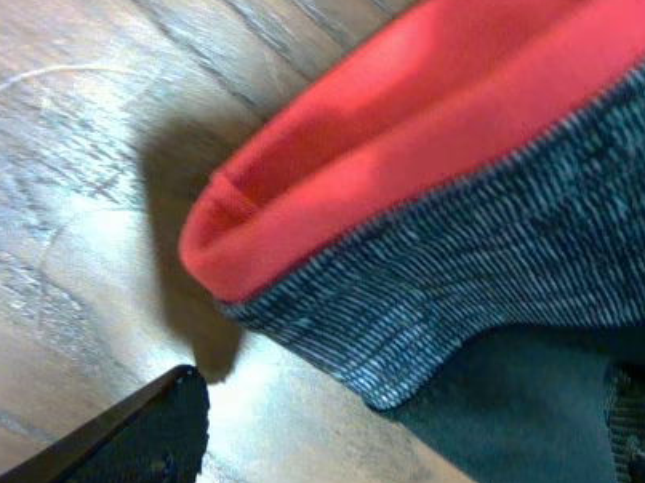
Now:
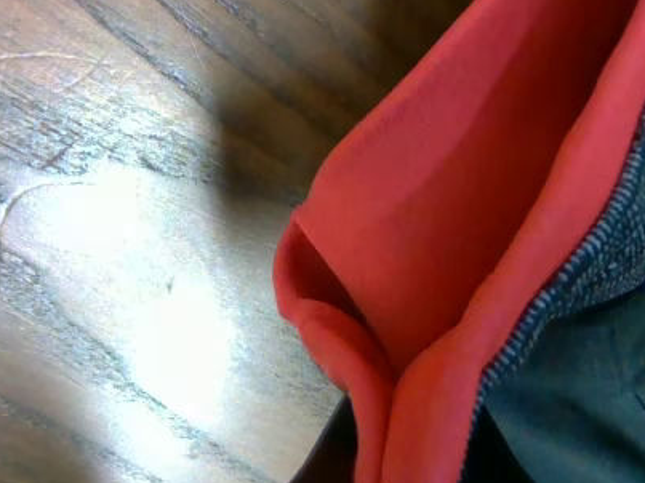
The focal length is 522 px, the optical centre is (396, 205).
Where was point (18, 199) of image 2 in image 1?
[64, 227]
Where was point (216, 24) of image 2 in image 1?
[296, 35]
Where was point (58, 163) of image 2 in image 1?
[108, 191]
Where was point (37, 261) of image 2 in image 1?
[83, 296]
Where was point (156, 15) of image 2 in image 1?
[227, 23]
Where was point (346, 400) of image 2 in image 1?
on the gripper
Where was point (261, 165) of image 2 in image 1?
hidden
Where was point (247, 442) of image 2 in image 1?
out of view
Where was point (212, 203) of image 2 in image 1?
hidden
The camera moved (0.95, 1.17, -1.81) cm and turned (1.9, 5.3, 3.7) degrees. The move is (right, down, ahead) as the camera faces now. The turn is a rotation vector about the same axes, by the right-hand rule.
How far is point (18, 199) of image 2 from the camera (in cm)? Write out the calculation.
In image 1: (64, 227)
Lens distortion: small
Corrected for the turn = (64, 227) rotated by (-1.9, -5.3, -3.7) degrees = (-6, 271)
Parallax in y = 271 - 199 = 72 px
Pixels from centre = 271 - 205 = 66 px
Depth = (focal length * move down - pixels from centre * move ahead) / parallax = (522 * 1.17 - 66 * (-1.81)) / 72 = (610.74 - (-119.46)) / 72 = 730.2 / 72 = 10.1 cm
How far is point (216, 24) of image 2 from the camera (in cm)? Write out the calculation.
In image 1: (296, 35)
Lens distortion: small
Corrected for the turn = (296, 35) rotated by (-1.9, -5.3, -3.7) degrees = (236, 59)
Parallax in y = 59 - 24 = 35 px
Pixels from centre = 59 - 205 = -146 px
Depth = (focal length * move down - pixels from centre * move ahead) / parallax = (522 * 1.17 - (-146) * (-1.81)) / 35 = (610.74 - 264.26) / 35 = 346.48 / 35 = 9.9 cm
